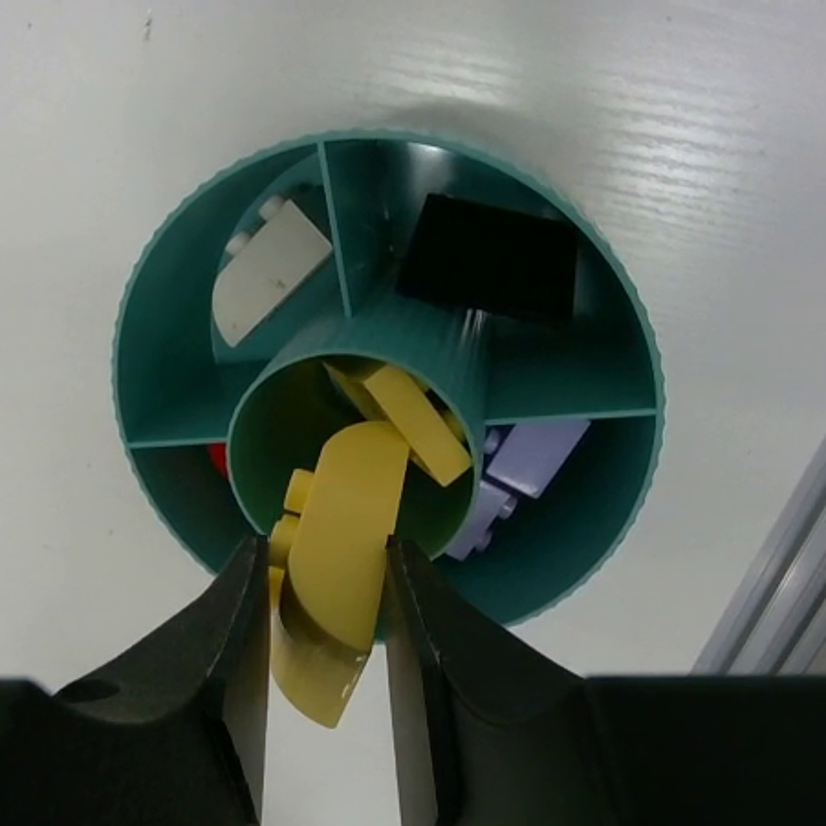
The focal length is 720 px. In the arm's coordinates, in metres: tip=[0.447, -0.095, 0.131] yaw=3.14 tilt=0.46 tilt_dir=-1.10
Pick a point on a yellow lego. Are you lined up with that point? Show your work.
Yellow lego: pixel (339, 550)
Going straight down, the gripper lands at: (332, 547)
Error right in the picture ≈ 0.001 m
Error up in the picture ≈ -0.002 m
Picture right, in the arm's axes = (cos(yaw), sin(yaw)) = (cos(3.14), sin(3.14)) = (-1.000, 0.002)
Picture up, in the arm's axes = (-sin(yaw), cos(yaw)) = (-0.002, -1.000)
Move = error right * picture right + error up * picture up = 0.001 * (-1.000, 0.002) + (-0.002) * (-0.002, -1.000) = (-0.001, 0.002) m
New position = tip + move = (0.447, -0.095) + (-0.001, 0.002) = (0.446, -0.093) m
Length of the move = sqrt((-0.001)^2 + 0.002^2) = 0.002 m
Lined up (within 0.02 m)? 0.002 < 0.02, so yes
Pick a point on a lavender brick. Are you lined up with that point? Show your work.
Lavender brick: pixel (522, 473)
Going straight down, the gripper lands at: (332, 547)
Error right in the picture ≈ 0.041 m
Error up in the picture ≈ -0.021 m (measured parallel to the ground, though from here the point appears above the landing spot)
Picture right, in the arm's axes = (cos(yaw), sin(yaw)) = (cos(3.14), sin(3.14)) = (-1.000, 0.002)
Picture up, in the arm's axes = (-sin(yaw), cos(yaw)) = (-0.002, -1.000)
Move = error right * picture right + error up * picture up = 0.041 * (-1.000, 0.002) + (-0.021) * (-0.002, -1.000) = (-0.041, 0.021) m
New position = tip + move = (0.447, -0.095) + (-0.041, 0.021) = (0.406, -0.074) m
Length of the move = sqrt((-0.041)^2 + 0.021^2) = 0.046 m
Lined up (within 0.02 m)? 0.046 >= 0.02, so no
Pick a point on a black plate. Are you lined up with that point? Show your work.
Black plate: pixel (489, 259)
Going straight down, the gripper lands at: (332, 547)
Error right in the picture ≈ 0.026 m
Error up in the picture ≈ 0.043 m
Picture right, in the arm's axes = (cos(yaw), sin(yaw)) = (cos(3.14), sin(3.14)) = (-1.000, 0.002)
Picture up, in the arm's axes = (-sin(yaw), cos(yaw)) = (-0.002, -1.000)
Move = error right * picture right + error up * picture up = 0.026 * (-1.000, 0.002) + 0.043 * (-0.002, -1.000) = (-0.026, -0.043) m
New position = tip + move = (0.447, -0.095) + (-0.026, -0.043) = (0.421, -0.138) m
Length of the move = sqrt((-0.026)^2 + (-0.043)^2) = 0.050 m
Lined up (within 0.02 m)? 0.050 >= 0.02, so no
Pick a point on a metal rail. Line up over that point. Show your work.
Metal rail: pixel (825, 550)
Going straight down, the gripper lands at: (332, 547)
Error right in the picture ≈ 0.175 m
Error up in the picture ≈ -0.088 m
Picture right, in the arm's axes = (cos(yaw), sin(yaw)) = (cos(3.14), sin(3.14)) = (-1.000, 0.002)
Picture up, in the arm's axes = (-sin(yaw), cos(yaw)) = (-0.002, -1.000)
Move = error right * picture right + error up * picture up = 0.175 * (-1.000, 0.002) + (-0.088) * (-0.002, -1.000) = (-0.175, 0.088) m
New position = tip + move = (0.447, -0.095) + (-0.175, 0.088) = (0.272, -0.007) m
Length of the move = sqrt((-0.175)^2 + 0.088^2) = 0.196 m
Lined up before moving (within 0.02 m)? 0.196 >= 0.02, so no
